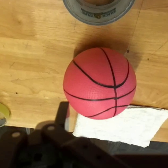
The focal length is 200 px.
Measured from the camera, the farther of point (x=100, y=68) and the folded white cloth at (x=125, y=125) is the folded white cloth at (x=125, y=125).
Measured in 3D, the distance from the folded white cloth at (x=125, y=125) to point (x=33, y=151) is 41.9 centimetres.
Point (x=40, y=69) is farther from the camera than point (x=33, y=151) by 28.8 centimetres.
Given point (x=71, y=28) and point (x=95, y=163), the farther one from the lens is point (x=71, y=28).
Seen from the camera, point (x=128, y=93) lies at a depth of 28.9 centimetres.
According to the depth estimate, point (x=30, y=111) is 50.7 centimetres from the camera.
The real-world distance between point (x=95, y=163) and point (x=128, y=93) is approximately 21.7 centimetres.
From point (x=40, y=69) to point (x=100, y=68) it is 16.5 centimetres.
